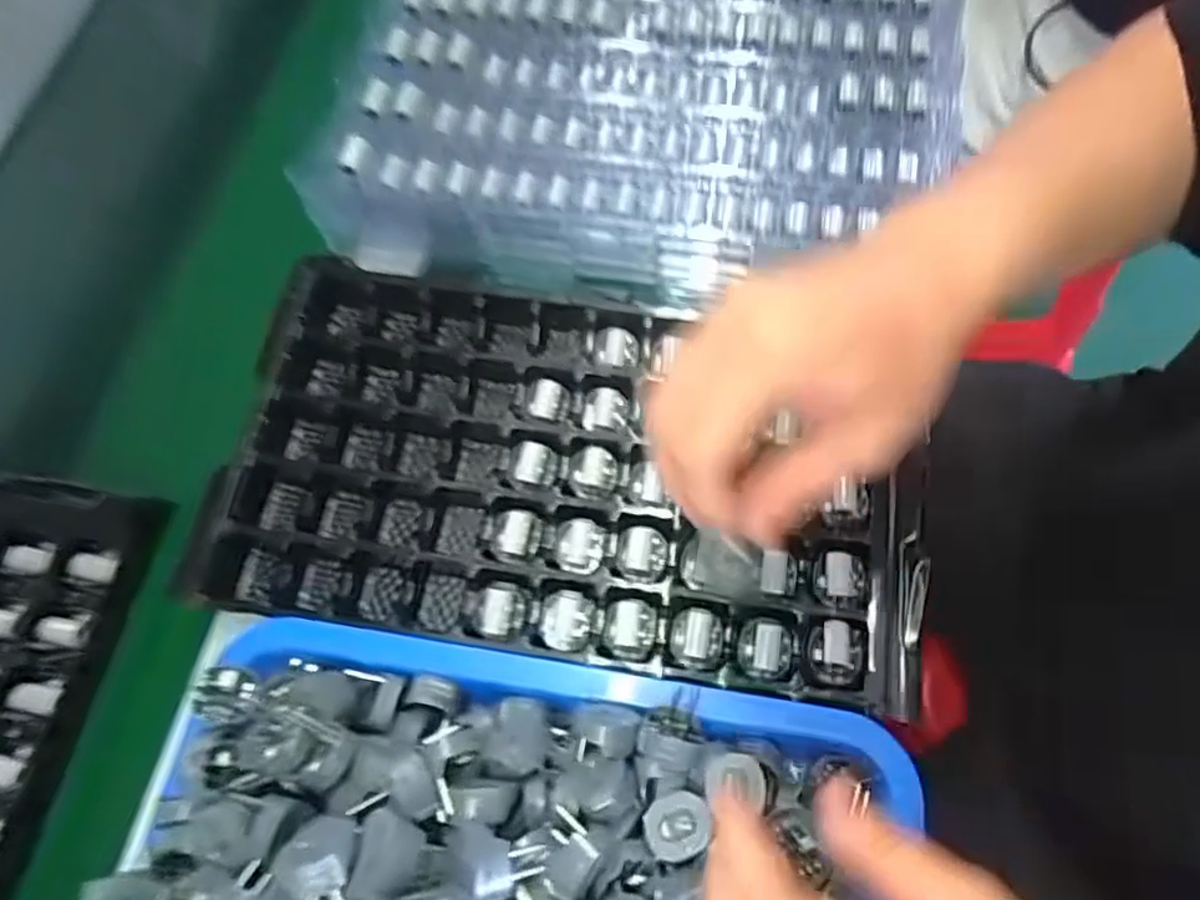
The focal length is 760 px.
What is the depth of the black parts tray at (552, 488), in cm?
40.6
